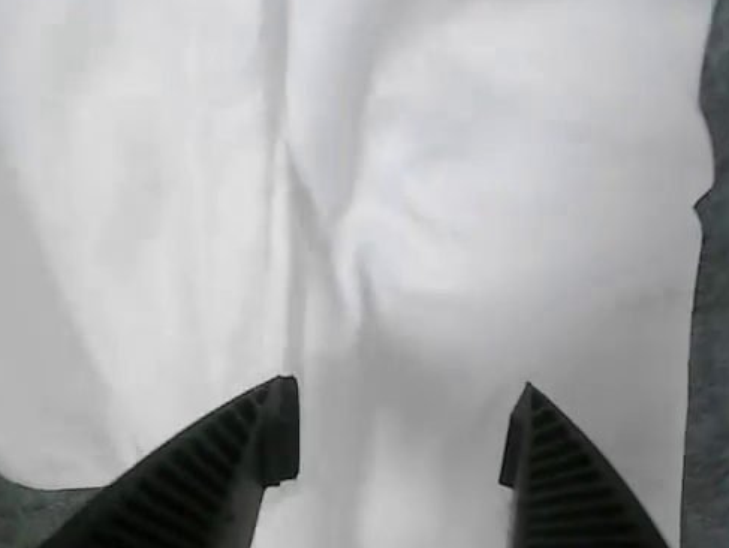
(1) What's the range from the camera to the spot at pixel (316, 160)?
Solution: It's 5.8 inches away.
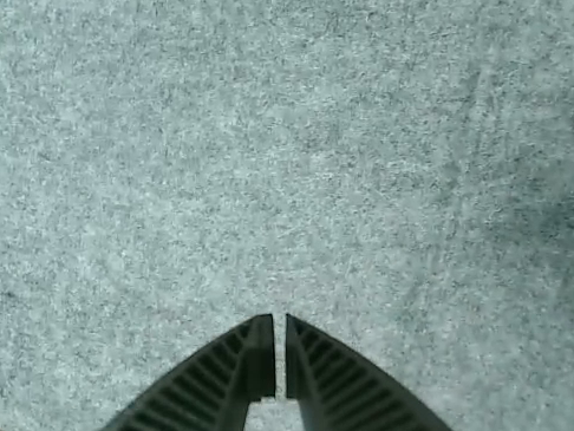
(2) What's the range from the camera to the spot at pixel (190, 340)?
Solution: It's 10.4 inches away.
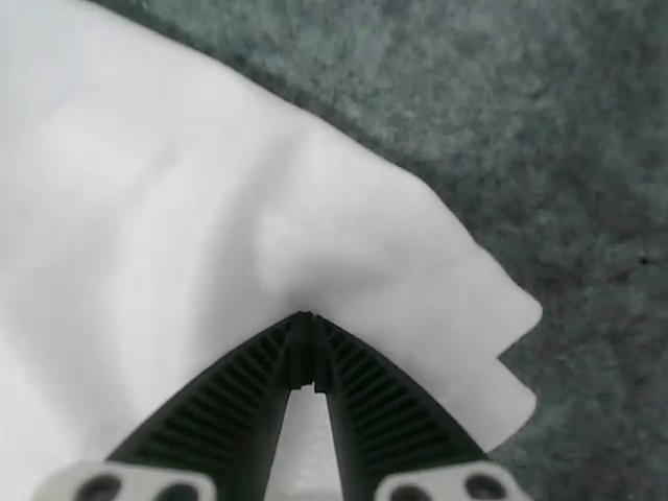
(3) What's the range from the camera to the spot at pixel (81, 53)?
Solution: It's 4.0 inches away.
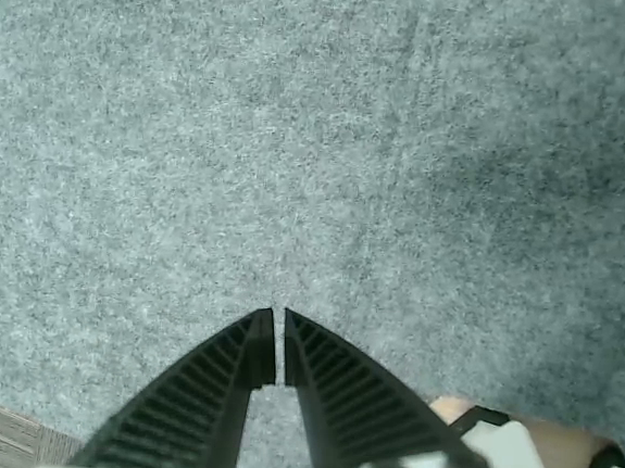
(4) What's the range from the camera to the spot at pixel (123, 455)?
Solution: It's 3.1 inches away.
